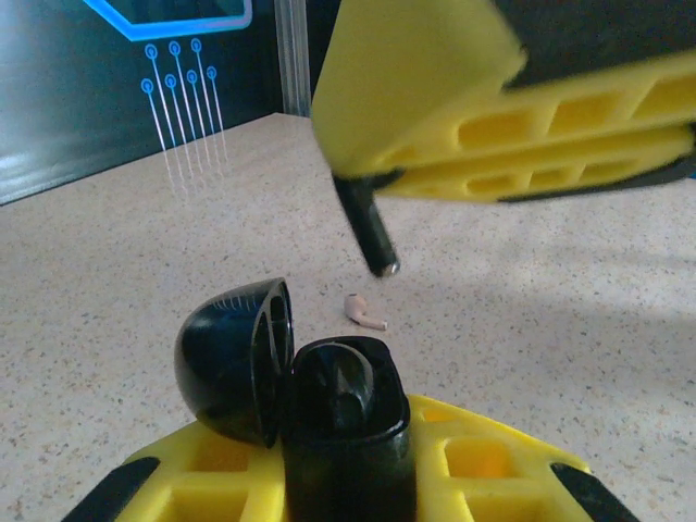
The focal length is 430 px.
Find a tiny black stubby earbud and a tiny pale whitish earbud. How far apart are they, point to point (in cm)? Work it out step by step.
Tiny black stubby earbud: at (369, 231), depth ≈ 7.6 cm
Tiny pale whitish earbud: at (358, 309), depth ≈ 28.0 cm
Gap in the image plane ≈ 3.8 cm
Depth gap = 28.0 - 7.6 = 20.4 cm
Straight-line distance = √(gap in the image plane² + depth gap²) = √(3.8² + 20.4²) = 20.8 cm
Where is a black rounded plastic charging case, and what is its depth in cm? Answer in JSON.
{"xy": [339, 397], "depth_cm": 5.9}
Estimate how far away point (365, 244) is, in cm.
7.6
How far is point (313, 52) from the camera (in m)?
0.728
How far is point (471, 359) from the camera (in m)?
0.252
